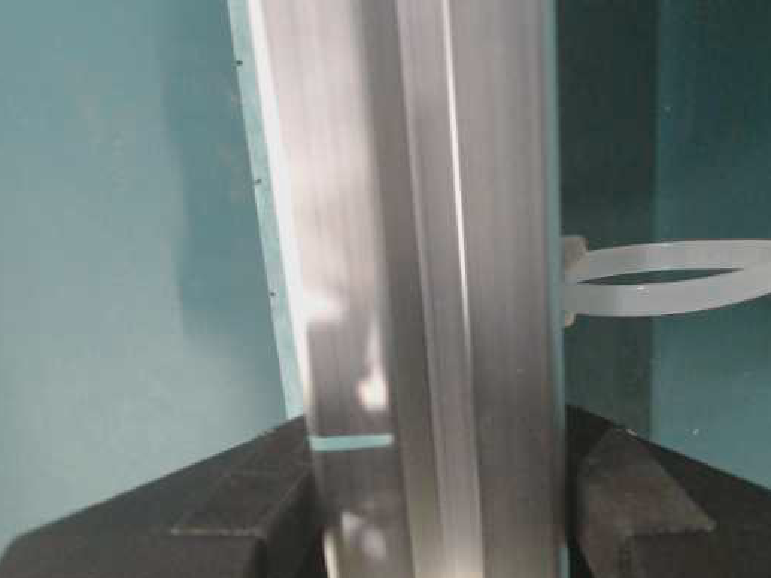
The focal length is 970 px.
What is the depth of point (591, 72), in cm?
15.4
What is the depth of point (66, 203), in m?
0.163
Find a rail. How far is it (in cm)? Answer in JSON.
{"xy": [415, 222], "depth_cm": 10.9}
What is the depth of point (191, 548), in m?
0.089
